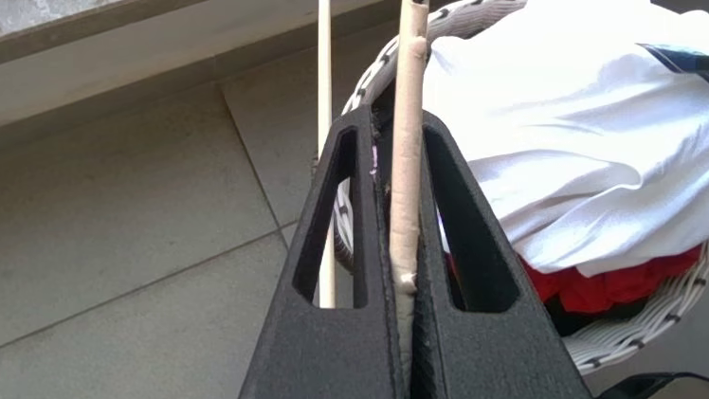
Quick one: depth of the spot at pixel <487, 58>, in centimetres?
50.8 centimetres
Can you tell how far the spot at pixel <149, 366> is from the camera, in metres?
0.791 metres
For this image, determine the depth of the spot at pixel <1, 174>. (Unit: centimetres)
79.8 centimetres
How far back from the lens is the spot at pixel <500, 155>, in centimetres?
46.9 centimetres
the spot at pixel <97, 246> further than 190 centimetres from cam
no
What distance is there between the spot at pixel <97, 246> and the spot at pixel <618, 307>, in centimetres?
62.2 centimetres
